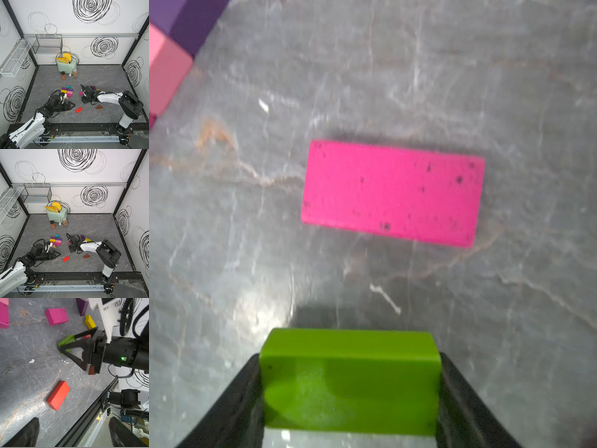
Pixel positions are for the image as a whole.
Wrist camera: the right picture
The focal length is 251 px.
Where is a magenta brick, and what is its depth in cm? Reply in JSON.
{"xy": [393, 193], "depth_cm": 8.7}
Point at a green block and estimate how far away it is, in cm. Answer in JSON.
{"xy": [350, 380], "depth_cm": 8.4}
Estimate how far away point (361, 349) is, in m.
0.09
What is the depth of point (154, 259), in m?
0.11
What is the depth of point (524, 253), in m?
0.10
